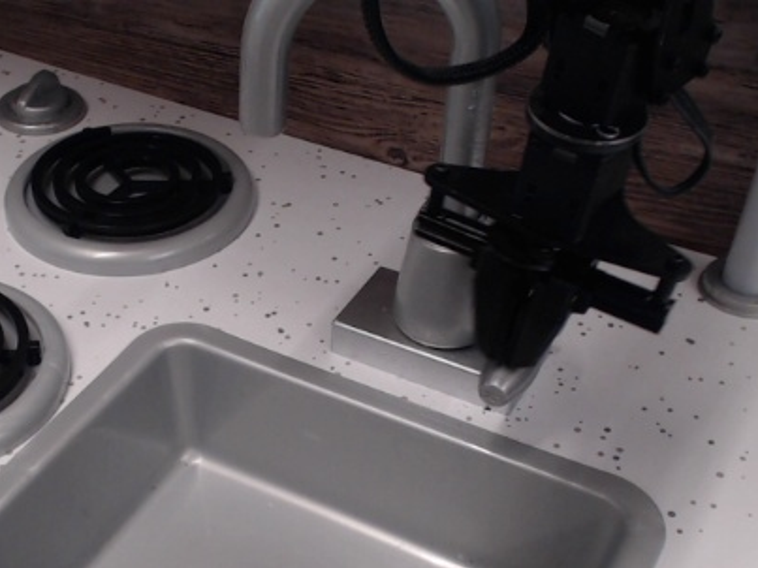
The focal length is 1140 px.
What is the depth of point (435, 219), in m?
0.441
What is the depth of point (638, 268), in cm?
40.4
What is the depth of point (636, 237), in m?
0.412
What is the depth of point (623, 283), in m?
0.423
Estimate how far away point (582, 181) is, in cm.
38.9
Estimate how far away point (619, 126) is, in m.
0.376
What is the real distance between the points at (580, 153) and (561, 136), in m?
0.008
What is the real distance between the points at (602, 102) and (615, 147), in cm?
1.6
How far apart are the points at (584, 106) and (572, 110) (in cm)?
0.5
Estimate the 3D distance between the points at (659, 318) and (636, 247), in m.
0.028
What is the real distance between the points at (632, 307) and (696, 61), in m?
0.088
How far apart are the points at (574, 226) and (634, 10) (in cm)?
7.4
